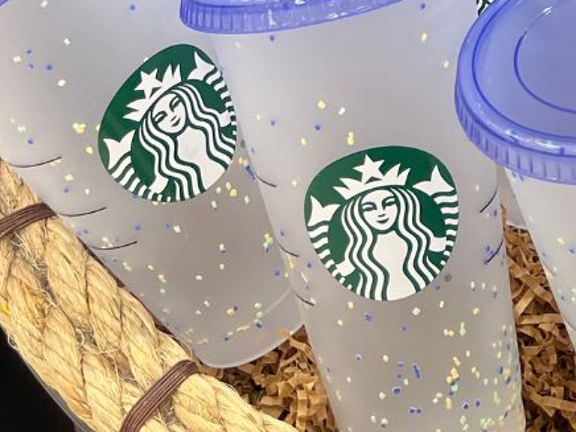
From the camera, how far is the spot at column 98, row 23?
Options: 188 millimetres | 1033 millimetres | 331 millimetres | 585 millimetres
585 millimetres
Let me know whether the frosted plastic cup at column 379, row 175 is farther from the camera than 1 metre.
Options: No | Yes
No
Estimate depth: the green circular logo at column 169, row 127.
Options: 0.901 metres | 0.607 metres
0.607 metres
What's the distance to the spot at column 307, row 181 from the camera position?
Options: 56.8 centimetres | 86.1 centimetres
56.8 centimetres
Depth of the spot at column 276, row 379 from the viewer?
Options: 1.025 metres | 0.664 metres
0.664 metres
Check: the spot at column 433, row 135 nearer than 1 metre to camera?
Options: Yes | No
Yes
